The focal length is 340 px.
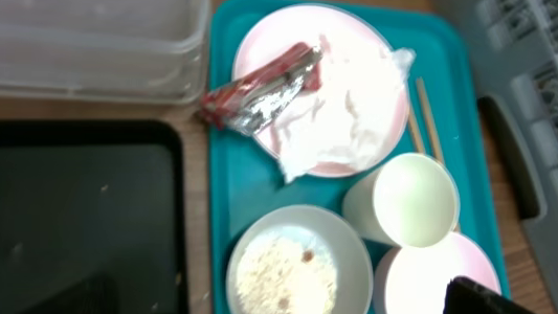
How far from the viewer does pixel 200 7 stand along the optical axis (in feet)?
0.800

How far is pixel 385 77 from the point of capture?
37.2 cm

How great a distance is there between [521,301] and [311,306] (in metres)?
0.255

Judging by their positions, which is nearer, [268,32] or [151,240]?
[151,240]

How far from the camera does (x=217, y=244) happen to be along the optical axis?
0.961ft

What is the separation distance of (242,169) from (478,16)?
32.0 cm

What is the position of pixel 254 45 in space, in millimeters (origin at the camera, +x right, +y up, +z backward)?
(-24, 111, -344)

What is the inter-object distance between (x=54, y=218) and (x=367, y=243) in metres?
0.280

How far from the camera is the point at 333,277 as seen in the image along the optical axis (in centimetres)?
30.7

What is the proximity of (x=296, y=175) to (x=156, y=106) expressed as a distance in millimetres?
147

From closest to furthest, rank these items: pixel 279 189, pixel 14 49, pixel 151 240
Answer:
pixel 14 49
pixel 151 240
pixel 279 189

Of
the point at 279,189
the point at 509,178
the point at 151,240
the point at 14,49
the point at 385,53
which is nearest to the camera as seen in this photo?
the point at 14,49

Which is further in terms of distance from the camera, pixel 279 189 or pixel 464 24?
pixel 464 24

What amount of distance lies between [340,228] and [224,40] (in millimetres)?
220

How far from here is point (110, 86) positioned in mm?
301

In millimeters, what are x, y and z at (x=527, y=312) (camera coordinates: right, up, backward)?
(52, -33, -69)

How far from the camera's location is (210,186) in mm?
302

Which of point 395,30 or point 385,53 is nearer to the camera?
point 385,53

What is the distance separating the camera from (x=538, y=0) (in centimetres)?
33.7

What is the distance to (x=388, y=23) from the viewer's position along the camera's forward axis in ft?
1.327

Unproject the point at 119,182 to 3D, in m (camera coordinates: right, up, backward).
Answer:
(-0.138, -0.022, -0.296)

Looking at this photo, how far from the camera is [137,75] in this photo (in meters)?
0.296

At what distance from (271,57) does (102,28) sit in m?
0.163
